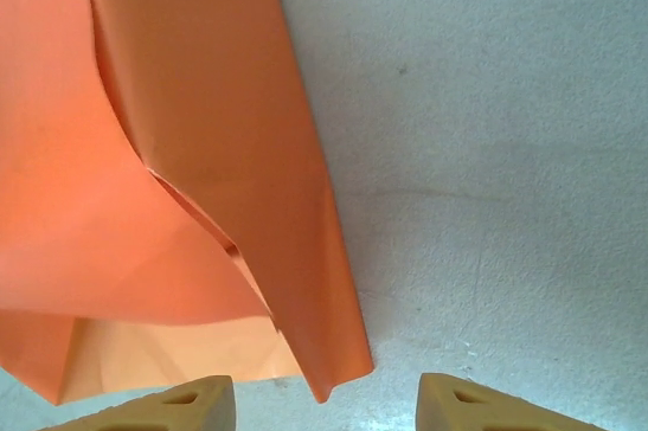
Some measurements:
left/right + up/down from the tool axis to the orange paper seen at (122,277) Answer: 5.4 centimetres left; 0.6 centimetres up
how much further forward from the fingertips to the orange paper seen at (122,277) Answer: 3.4 centimetres
